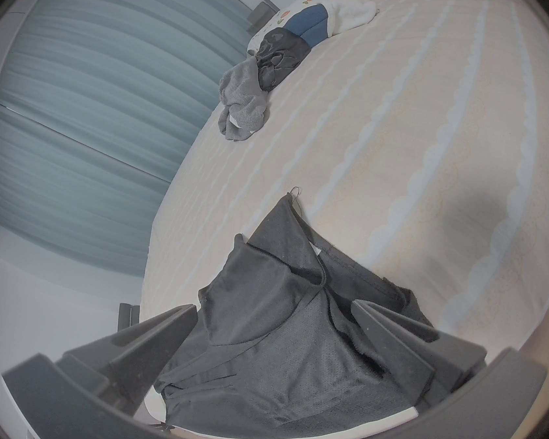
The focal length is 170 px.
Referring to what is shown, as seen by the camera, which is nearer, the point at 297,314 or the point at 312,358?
the point at 312,358

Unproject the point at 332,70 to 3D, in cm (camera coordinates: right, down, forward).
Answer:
(10.7, -26.8, 23.6)

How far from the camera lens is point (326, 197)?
6.89 inches

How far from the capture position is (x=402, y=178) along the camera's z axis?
4.84 inches

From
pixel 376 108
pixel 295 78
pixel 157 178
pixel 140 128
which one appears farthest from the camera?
pixel 157 178

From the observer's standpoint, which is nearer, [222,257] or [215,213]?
[222,257]

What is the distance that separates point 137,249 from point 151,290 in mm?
1494

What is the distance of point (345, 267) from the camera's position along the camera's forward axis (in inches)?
5.31

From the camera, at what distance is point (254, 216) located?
251 mm

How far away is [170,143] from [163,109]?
0.295 meters

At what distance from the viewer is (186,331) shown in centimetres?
7.6

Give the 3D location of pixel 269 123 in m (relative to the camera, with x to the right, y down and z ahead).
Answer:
(-0.009, -0.198, 0.322)

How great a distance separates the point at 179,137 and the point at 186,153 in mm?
159

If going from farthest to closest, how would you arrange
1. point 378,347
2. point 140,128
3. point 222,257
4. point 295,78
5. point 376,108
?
1. point 140,128
2. point 295,78
3. point 222,257
4. point 376,108
5. point 378,347

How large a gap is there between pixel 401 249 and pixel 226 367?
0.252 meters

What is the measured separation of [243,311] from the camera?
196 millimetres

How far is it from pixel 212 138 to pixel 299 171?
58.4 centimetres

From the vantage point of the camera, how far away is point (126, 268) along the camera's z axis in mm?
1776

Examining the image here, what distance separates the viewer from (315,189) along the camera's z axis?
0.188m

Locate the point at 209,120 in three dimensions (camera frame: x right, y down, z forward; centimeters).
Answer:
(-42.0, -64.7, 96.1)

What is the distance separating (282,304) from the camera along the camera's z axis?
0.159m

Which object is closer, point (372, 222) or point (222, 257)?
point (372, 222)

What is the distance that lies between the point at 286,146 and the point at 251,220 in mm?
127
